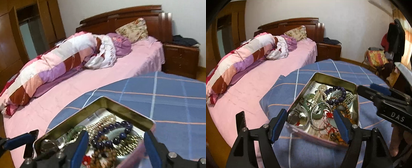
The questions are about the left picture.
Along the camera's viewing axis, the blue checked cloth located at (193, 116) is 0.198 meters out.
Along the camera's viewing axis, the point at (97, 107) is 0.275 meters out.
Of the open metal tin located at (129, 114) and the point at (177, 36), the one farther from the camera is the point at (177, 36).
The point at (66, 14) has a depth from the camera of 2.613 meters.
